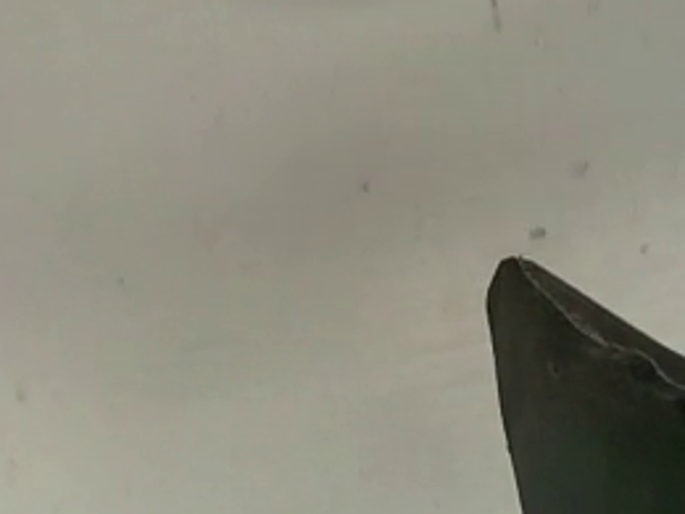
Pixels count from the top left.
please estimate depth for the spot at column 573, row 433 approximately 115mm
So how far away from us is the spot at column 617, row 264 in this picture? approximately 285mm
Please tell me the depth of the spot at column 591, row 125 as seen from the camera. approximately 292mm
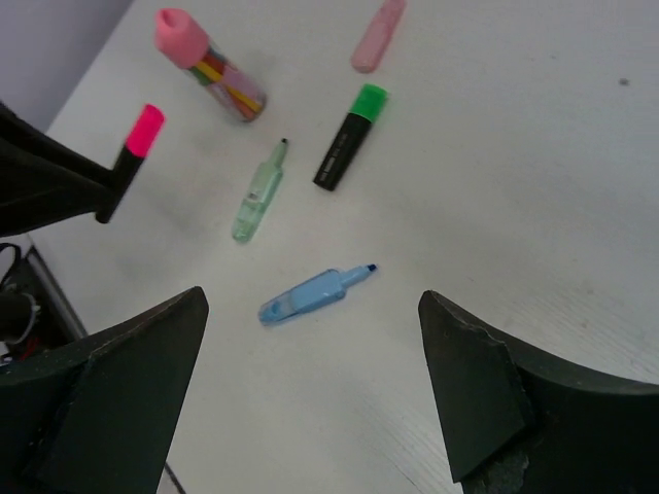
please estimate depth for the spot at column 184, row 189 approximately 473mm
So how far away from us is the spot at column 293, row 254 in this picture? approximately 379mm
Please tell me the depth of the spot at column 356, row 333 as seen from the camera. approximately 330mm
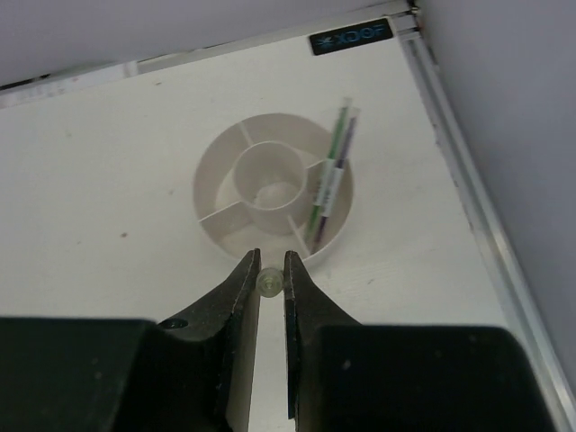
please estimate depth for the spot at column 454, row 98 approximately 462mm
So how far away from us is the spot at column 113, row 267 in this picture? approximately 405mm
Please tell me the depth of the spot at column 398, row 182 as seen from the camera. approximately 408mm
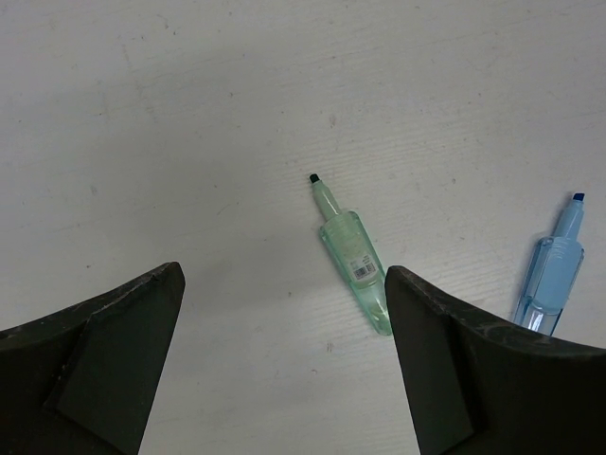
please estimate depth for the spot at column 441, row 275 approximately 248mm
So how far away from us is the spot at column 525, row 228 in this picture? approximately 245mm
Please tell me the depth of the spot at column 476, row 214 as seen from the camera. approximately 246mm
